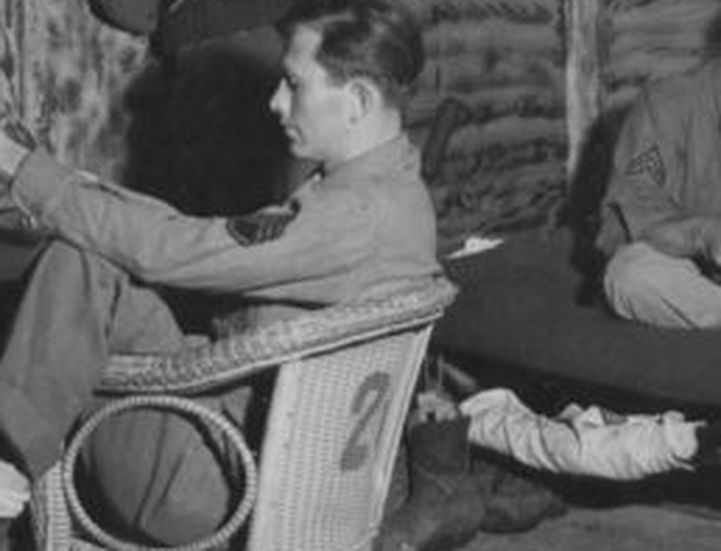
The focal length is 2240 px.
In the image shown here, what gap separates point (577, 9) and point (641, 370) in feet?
8.11

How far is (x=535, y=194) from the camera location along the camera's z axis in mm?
8712

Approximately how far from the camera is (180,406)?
14.8ft

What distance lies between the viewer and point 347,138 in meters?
4.71

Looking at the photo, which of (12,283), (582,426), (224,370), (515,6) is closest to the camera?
(224,370)

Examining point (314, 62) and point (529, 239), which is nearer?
point (314, 62)

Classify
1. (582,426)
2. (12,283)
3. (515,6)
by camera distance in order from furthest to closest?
(515,6)
(582,426)
(12,283)

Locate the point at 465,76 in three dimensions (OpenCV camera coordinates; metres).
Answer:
(0.39, -0.75, 8.41)

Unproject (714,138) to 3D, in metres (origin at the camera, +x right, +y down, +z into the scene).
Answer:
(1.10, -0.43, 7.01)

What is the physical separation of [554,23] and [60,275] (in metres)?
4.50

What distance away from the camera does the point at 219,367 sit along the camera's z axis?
437 cm

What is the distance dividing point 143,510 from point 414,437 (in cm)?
234

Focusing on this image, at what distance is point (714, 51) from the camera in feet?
28.1

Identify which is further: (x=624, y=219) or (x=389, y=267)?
(x=624, y=219)

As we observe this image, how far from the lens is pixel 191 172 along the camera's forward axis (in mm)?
7122

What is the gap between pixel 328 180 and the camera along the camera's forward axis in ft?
15.5

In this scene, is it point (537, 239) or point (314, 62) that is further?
point (537, 239)

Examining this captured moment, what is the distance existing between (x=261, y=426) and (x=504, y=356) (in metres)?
2.49

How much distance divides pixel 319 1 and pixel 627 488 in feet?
10.0

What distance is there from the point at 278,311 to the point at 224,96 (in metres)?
2.33

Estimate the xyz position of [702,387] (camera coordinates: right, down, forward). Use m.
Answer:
(0.98, 0.32, 6.50)

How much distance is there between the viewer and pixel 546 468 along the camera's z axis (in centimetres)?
698

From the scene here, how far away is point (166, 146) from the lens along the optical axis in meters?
7.14
